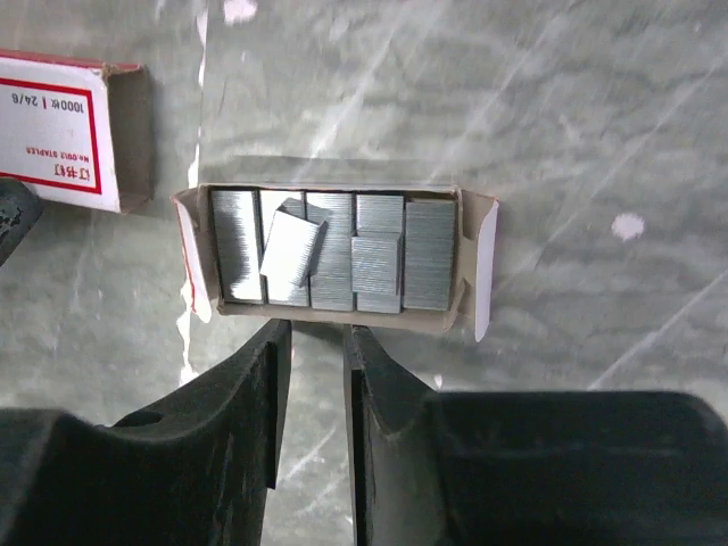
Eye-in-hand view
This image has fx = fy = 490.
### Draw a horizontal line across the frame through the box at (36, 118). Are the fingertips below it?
yes

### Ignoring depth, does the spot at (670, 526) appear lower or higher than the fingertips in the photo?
lower

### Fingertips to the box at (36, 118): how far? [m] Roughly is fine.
roughly 0.10 m

